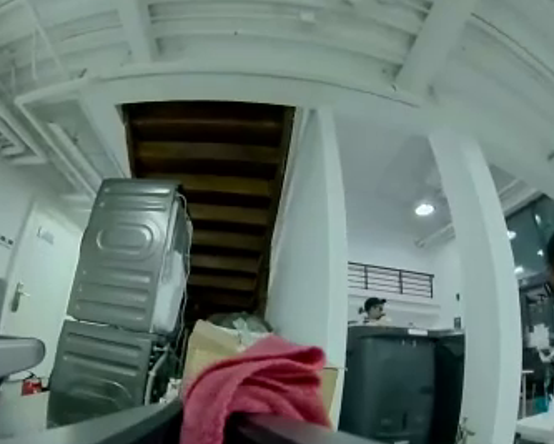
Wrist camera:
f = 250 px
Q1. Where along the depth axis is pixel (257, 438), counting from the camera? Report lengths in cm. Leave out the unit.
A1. 6.6

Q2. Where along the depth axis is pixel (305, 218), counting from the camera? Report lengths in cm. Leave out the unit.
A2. 180.4

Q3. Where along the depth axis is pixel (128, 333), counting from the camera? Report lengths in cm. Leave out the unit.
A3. 93.0

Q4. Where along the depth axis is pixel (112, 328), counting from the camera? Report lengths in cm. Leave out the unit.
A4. 92.0

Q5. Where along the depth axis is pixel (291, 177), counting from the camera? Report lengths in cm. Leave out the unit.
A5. 226.4

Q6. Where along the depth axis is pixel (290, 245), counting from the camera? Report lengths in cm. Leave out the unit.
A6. 215.4

